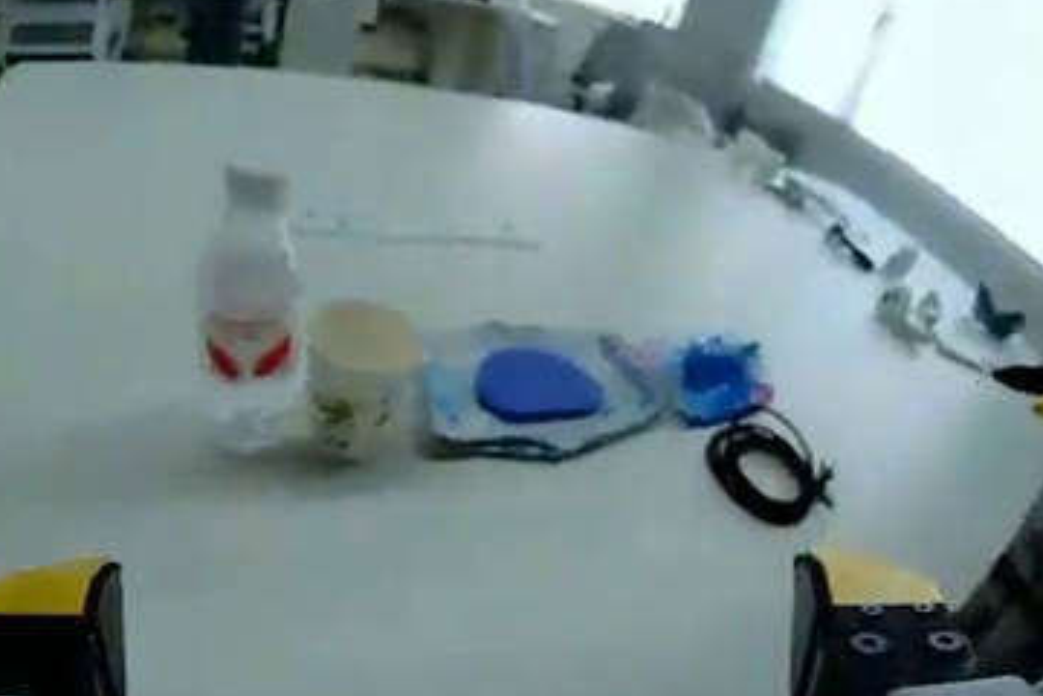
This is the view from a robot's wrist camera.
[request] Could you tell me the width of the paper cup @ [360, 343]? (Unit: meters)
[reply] about 0.061 meters
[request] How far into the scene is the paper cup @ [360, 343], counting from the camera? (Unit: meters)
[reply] about 0.355 meters
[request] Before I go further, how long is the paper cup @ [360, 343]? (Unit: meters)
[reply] about 0.093 meters
